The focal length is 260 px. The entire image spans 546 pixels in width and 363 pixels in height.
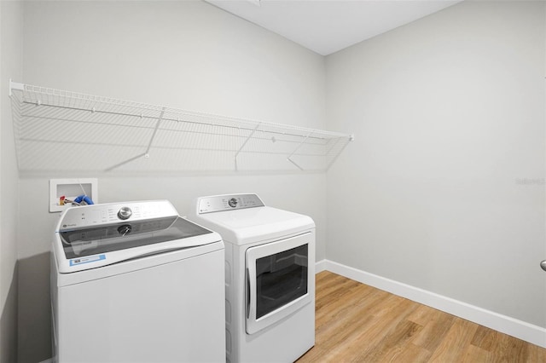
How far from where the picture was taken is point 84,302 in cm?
92

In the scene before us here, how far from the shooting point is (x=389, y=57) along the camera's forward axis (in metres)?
2.55

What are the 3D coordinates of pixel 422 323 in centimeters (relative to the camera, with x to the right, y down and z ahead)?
(118, 112, 208)

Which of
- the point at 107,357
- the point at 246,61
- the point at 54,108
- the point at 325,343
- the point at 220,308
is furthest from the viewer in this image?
the point at 246,61

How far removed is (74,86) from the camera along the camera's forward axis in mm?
1542

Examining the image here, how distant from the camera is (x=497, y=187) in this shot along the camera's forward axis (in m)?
1.98

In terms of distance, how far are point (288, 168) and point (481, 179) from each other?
163cm

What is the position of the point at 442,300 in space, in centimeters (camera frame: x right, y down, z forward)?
(145, 102, 226)

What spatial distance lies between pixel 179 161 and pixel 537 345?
112 inches

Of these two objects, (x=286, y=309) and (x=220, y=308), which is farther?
(x=286, y=309)

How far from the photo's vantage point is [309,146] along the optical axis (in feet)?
9.69

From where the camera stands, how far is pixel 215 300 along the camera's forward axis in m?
1.24

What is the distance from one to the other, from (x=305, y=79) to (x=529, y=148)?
6.56ft

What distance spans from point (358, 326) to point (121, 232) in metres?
1.82

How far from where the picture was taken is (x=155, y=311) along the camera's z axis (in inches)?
42.0

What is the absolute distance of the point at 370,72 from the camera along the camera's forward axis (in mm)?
2705

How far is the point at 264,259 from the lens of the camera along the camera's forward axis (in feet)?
4.88

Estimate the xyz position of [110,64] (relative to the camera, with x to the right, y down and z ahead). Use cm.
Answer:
(-103, -74, 166)

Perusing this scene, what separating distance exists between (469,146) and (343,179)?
46.9 inches

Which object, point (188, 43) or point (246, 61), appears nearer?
point (188, 43)

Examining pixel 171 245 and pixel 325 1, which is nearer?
pixel 171 245

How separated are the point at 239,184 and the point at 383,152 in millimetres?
1464

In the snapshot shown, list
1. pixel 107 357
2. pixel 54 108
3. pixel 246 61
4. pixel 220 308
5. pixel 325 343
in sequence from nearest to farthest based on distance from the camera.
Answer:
pixel 107 357
pixel 220 308
pixel 54 108
pixel 325 343
pixel 246 61
